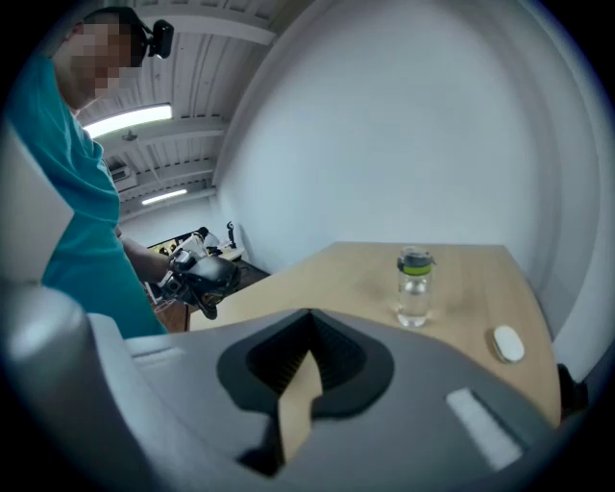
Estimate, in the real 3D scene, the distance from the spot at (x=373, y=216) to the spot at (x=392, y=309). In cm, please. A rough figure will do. 57cm
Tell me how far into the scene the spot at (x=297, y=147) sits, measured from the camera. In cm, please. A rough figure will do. 100cm
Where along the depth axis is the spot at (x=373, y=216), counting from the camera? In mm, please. 771mm
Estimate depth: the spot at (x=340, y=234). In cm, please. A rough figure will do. 99cm
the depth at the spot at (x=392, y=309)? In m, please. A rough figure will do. 0.32m
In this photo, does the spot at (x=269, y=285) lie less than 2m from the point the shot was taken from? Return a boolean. true
